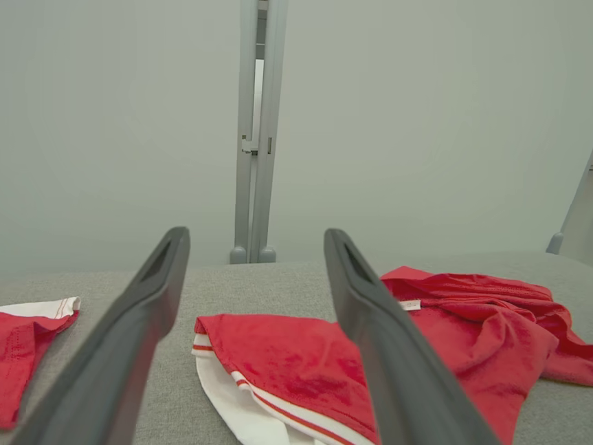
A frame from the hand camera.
Point (533, 168) and point (317, 357): which one is nearer to the camera? Use a full sentence. -> Of point (533, 168) and point (317, 357), nearest the camera position is point (317, 357).
Measure how far point (291, 232) and point (179, 128) are from each other. Measure in millimetres. Use a full sentence. -> The distance of point (291, 232) from point (179, 128) is about 348 mm.
What's the depth of point (179, 128) in this frame? Measure in millimetres. Use a full sentence. -> In camera coordinates, point (179, 128) has a depth of 653 mm.
